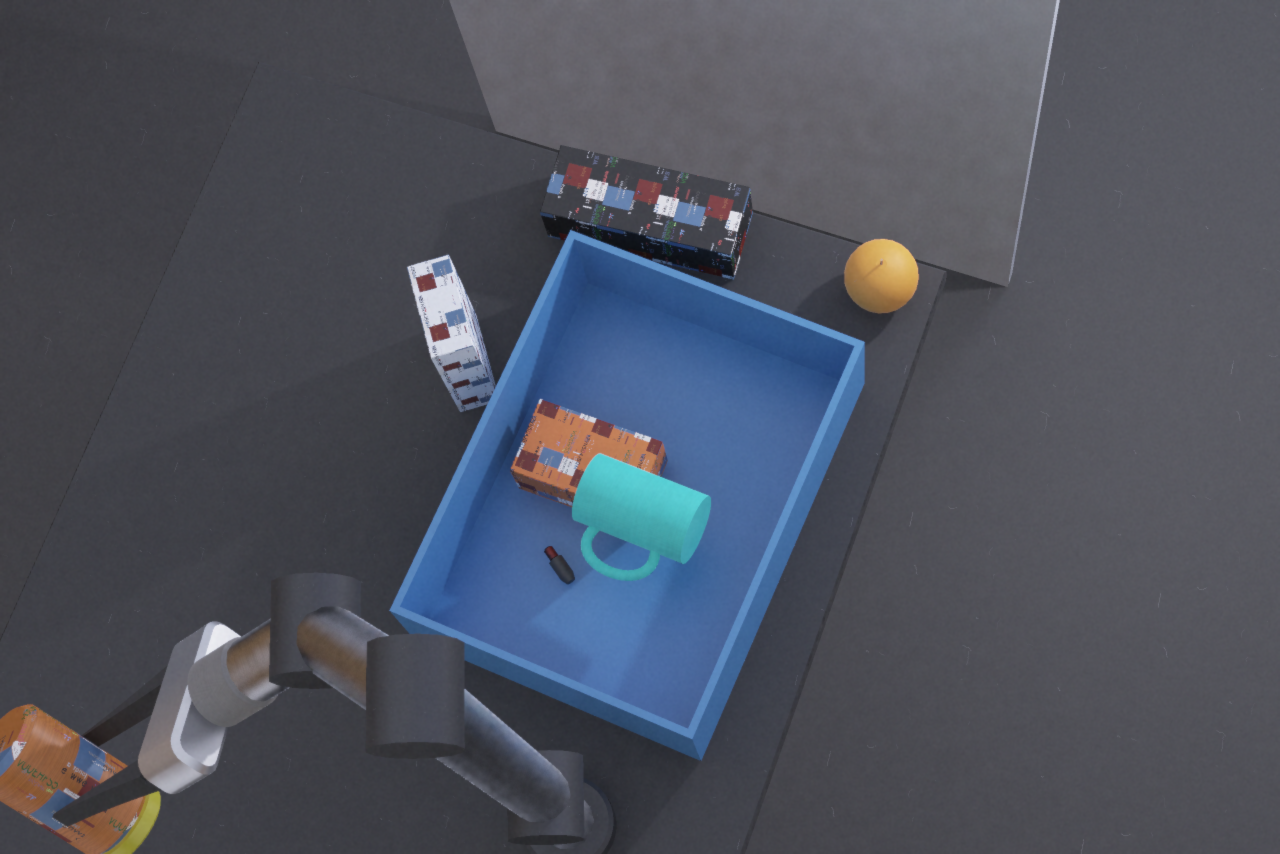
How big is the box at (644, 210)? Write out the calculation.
Real span ≈ 20.0 cm
Opposite edges: (547, 188), (746, 234)
Span in pixels = √((746 − 547)² + (234 − 188)²) = 204 px
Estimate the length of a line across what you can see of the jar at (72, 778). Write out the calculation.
Real span ≈ 7.3 cm
Opposite edges: (42, 826), (94, 745)
Span in pixels = √((94 − 42)² + (826 − 745)²) = 96 px
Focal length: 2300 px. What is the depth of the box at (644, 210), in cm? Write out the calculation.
Depth = focal length × real span / span in pixels = 2300 × 20.0 / 204 = 225.5 cm
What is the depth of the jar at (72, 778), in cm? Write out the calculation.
Depth = focal length × real span / span in pixels = 2300 × 7.3 / 96 = 174.9 cm
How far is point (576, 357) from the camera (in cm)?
226.7
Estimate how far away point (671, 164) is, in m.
3.213
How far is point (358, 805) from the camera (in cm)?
215.6
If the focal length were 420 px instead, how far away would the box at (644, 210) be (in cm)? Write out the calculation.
Depth = focal length × real span / span in pixels = 420 × 20.0 / 204 = 41.2 cm
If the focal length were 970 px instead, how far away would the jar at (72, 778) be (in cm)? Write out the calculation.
Depth = focal length × real span / span in pixels = 970 × 7.3 / 96 = 73.8 cm
